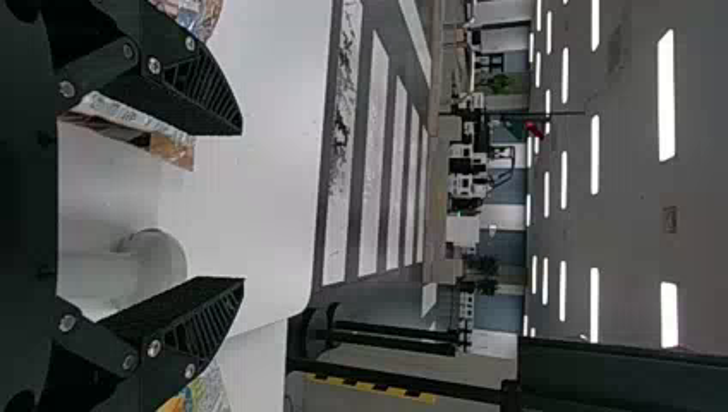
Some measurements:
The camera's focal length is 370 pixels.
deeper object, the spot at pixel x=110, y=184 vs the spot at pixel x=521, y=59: the spot at pixel x=521, y=59
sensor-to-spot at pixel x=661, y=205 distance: 3.62 metres
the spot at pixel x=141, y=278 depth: 0.25 metres
